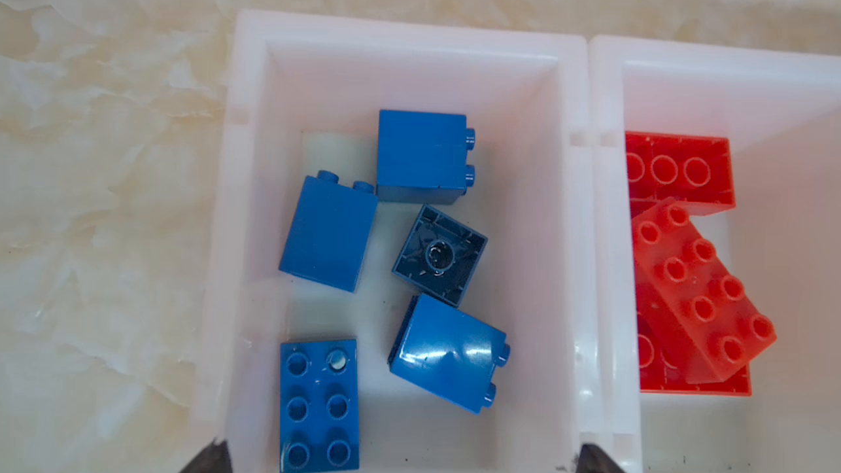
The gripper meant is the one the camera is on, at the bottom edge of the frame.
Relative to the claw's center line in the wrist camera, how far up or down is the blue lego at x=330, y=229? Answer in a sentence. The gripper's vertical error to the blue lego at x=330, y=229, expressed in its own frame, is 0.003 meters up.
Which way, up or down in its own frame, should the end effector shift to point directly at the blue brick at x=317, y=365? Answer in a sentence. In the gripper's own frame, the vertical direction toward the blue brick at x=317, y=365 is down.
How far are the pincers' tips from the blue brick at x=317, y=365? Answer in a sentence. Measured at the fingertips, my distance to the blue brick at x=317, y=365 is 0.092 meters.
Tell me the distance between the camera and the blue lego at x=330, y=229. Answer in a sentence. Seen from the camera, the blue lego at x=330, y=229 lies at a depth of 0.179 meters.
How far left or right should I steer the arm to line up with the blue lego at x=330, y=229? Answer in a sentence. To be in line with the blue lego at x=330, y=229, the fingertips should slide 0.030 meters to the left.
